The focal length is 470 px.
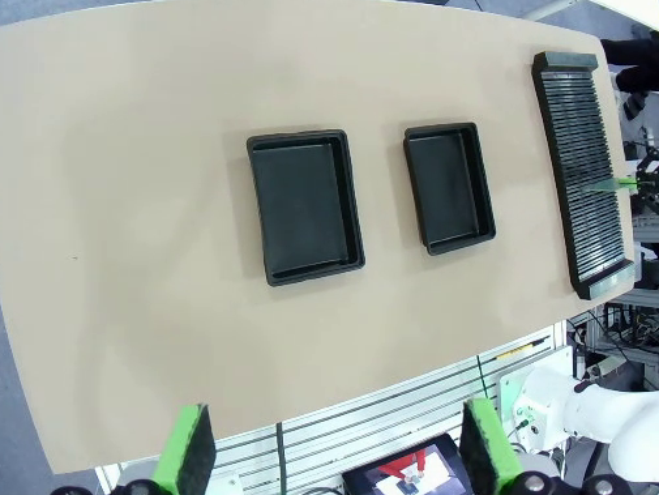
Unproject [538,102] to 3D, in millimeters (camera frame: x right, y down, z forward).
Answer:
(395, -279, 807)

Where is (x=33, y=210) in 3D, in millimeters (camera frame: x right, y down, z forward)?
(-362, -48, 496)

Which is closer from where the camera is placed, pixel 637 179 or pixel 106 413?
pixel 106 413

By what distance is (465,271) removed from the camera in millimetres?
742

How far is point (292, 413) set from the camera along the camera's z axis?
63.3cm

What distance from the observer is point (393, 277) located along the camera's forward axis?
0.69 meters

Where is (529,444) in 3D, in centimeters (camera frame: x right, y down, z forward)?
(46.4, 45.5, 95.8)

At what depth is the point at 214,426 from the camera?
0.59m

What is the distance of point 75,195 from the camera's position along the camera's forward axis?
0.52 meters

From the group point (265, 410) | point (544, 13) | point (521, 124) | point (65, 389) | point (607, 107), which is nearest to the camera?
point (65, 389)

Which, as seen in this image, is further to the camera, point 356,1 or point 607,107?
point 607,107

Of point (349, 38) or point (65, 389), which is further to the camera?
point (349, 38)

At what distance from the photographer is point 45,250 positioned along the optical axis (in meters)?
0.50

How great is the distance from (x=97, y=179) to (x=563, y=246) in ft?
2.64

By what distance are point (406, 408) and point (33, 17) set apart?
154.5 centimetres

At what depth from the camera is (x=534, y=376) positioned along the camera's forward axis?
963mm

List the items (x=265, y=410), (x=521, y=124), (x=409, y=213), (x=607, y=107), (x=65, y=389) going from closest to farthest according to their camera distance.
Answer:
(x=65, y=389) → (x=265, y=410) → (x=409, y=213) → (x=521, y=124) → (x=607, y=107)

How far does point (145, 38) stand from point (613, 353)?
7.226 feet

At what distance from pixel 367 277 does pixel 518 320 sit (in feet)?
1.06

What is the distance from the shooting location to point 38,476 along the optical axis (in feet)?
3.94

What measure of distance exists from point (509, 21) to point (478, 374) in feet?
2.34

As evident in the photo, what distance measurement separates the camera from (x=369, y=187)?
0.67m

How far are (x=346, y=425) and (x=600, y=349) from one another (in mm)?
1666
